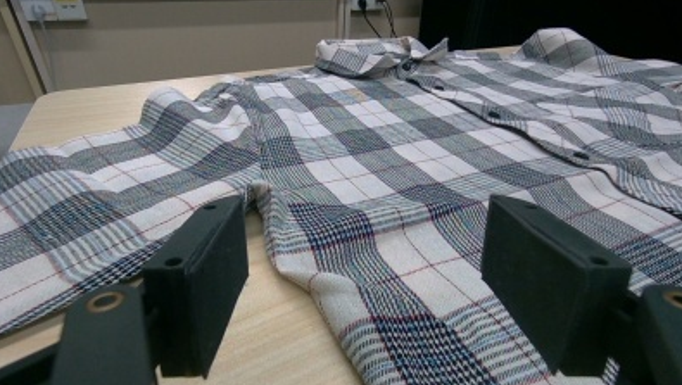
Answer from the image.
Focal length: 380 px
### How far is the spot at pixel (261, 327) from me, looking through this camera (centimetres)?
15.4 cm or so.

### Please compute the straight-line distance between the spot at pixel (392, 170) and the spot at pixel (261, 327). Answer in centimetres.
Around 14.7 cm.

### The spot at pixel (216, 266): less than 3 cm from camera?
no

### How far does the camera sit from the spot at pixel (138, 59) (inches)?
54.8 in or so.

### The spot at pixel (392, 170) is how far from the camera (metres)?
It's roughly 0.263 m from the lens.

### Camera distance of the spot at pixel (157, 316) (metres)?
Around 0.064 m.

